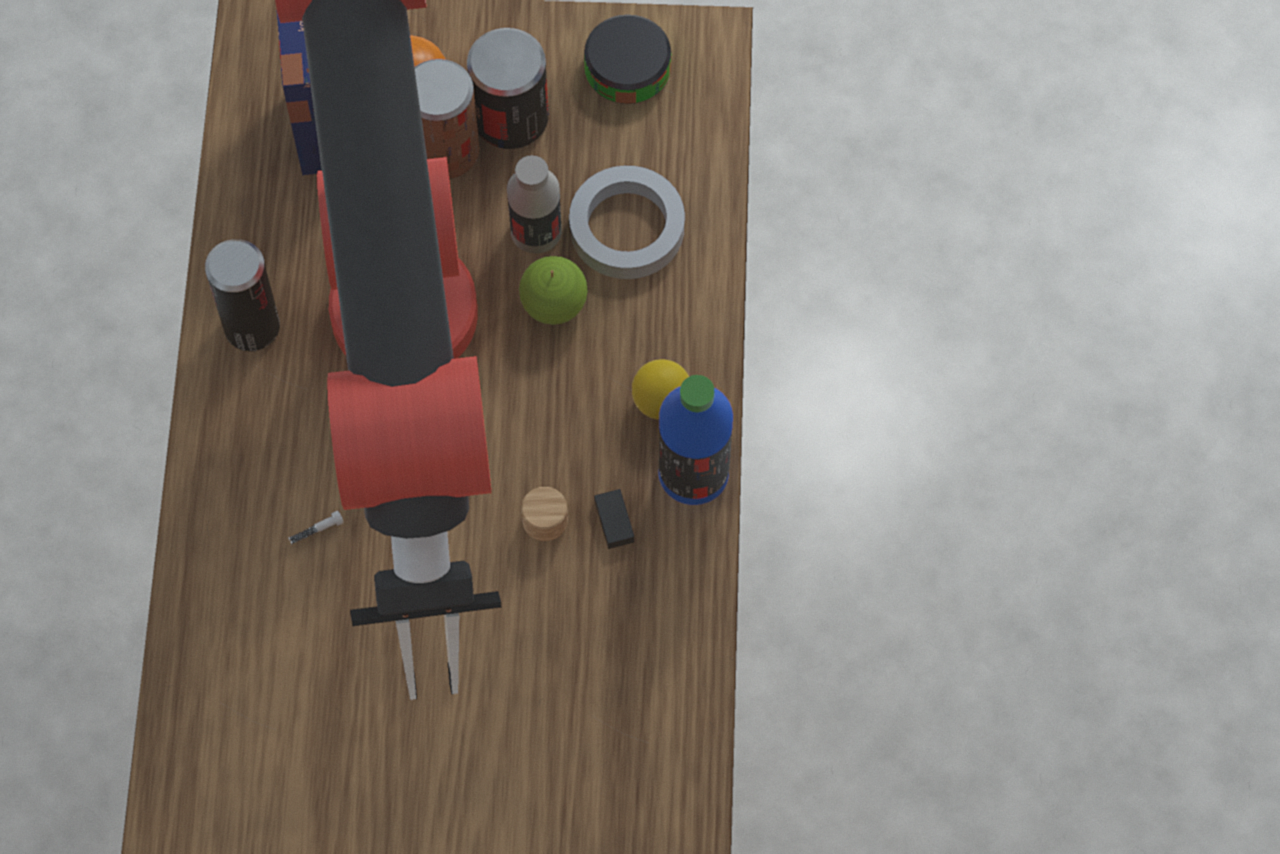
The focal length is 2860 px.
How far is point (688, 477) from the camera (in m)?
2.562
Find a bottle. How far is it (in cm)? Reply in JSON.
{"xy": [534, 206], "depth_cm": 264.4}
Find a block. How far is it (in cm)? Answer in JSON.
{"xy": [614, 518], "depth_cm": 260.0}
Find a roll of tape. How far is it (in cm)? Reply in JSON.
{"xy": [620, 185], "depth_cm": 273.6}
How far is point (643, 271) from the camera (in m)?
2.705
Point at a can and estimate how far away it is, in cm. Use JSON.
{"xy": [243, 295], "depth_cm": 257.3}
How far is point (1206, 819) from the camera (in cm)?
324.1
